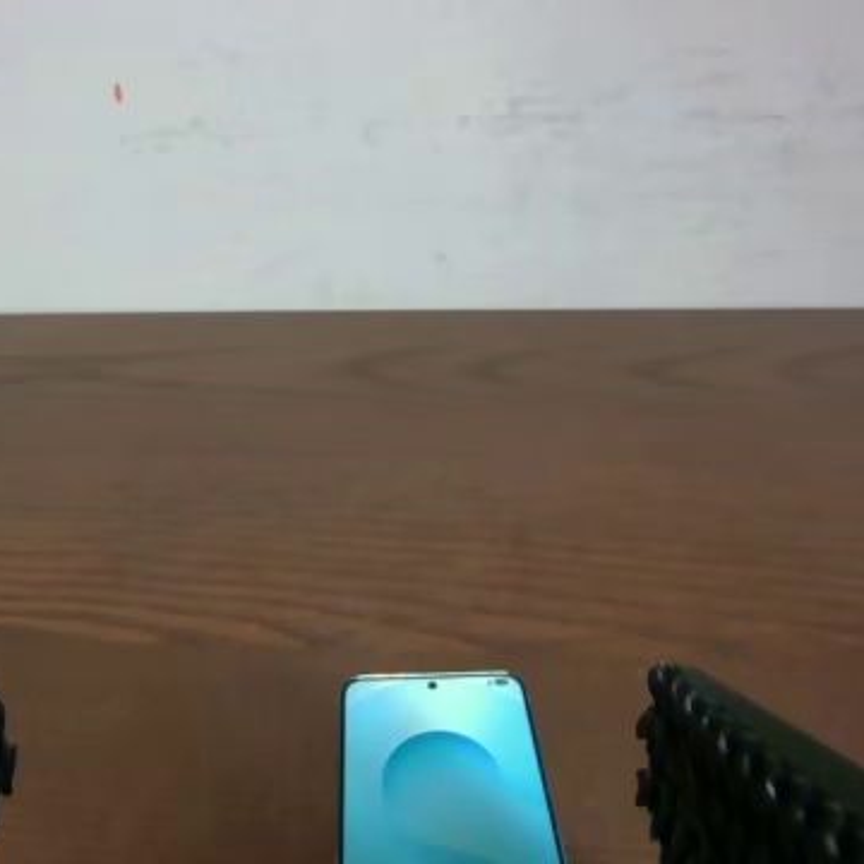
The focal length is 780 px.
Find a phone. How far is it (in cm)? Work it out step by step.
Location: (445, 793)
Edge pixels: (344, 768), (541, 768)
Span in the image = 541 - 344 = 197 px
Real span ≈ 6.7 cm
Distance = focal length × real span / span in the image = 780 × 6.7 / 197 = 26.5 cm
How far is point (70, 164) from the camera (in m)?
0.582
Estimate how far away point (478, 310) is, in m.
0.611
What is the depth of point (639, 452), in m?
0.436
